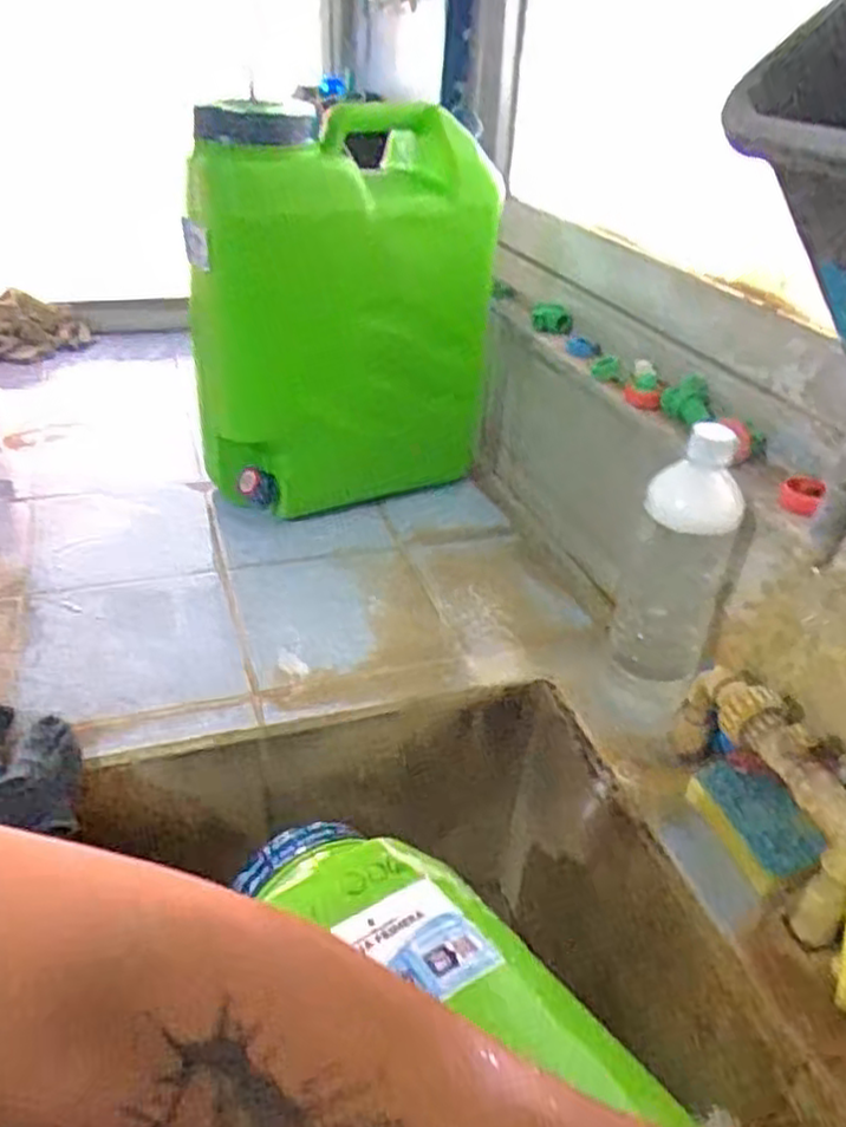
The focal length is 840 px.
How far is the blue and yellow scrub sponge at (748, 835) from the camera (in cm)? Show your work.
Endpoints: (709, 761), (798, 877)
Physical size ≈ 11.0 cm
Size in pixels = √((798 - 709)² + (877 - 761)²) = 146 px
Distance = focal length × physical size / size in pixels = 840 × 11.0 / 146 = 63.3 cm
